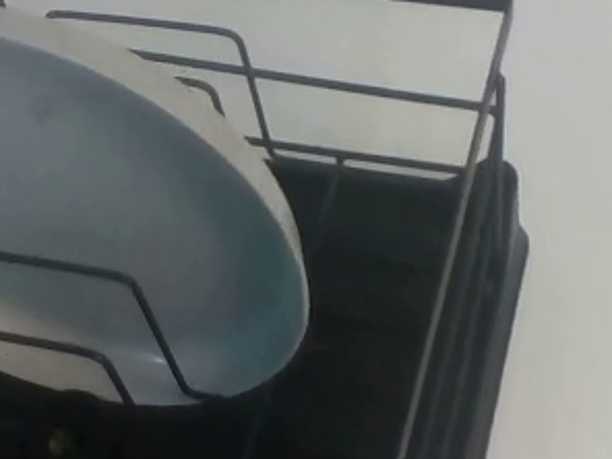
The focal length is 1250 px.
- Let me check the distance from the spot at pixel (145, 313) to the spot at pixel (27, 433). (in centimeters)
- 7 cm
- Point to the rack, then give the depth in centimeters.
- (443, 352), 44 cm
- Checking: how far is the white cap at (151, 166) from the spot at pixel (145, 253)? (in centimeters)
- I'd need a view that shows the white cap, and this one doesn't.
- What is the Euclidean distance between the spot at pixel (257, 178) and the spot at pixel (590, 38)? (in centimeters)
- 28 cm
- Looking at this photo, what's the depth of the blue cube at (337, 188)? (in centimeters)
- I can't tell, because I don't see any blue cube.
